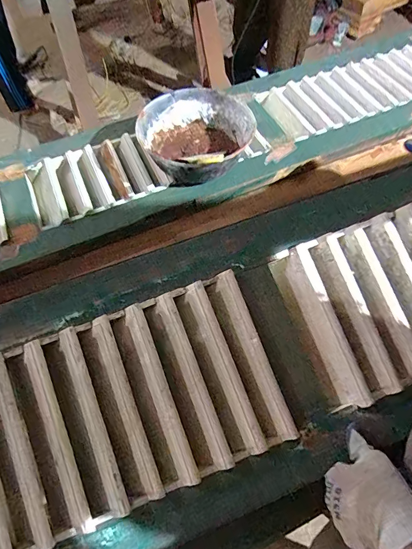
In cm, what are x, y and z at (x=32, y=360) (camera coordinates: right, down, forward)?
(-20.8, 10.2, 44.2)

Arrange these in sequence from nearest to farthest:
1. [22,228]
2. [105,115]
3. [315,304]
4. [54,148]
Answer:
[315,304] → [22,228] → [54,148] → [105,115]

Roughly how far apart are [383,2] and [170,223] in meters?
2.478

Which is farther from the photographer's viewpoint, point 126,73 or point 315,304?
point 126,73

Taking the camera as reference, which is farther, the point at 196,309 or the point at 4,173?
the point at 4,173

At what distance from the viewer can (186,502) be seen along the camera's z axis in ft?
1.384

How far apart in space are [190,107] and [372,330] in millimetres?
539

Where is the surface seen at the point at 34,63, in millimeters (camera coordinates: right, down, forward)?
(-1049, -1293, 2267)

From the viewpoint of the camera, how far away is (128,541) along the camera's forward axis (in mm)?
412

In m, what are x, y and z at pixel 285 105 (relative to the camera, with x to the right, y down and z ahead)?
(0.185, -0.394, 0.862)

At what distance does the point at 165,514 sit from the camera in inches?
16.43

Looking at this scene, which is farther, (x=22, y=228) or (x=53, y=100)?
(x=53, y=100)

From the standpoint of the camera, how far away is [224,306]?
48.5cm

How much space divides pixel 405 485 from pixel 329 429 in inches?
4.00

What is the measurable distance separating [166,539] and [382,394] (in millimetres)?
308

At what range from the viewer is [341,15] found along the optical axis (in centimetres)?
229.0

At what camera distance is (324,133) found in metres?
0.753

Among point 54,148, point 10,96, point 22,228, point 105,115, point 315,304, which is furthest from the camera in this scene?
point 10,96

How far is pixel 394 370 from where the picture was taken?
0.473 m

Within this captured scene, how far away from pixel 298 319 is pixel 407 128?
1.853 ft

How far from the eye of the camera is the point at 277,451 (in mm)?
441

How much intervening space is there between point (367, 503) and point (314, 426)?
0.330 feet

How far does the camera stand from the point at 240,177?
711 mm
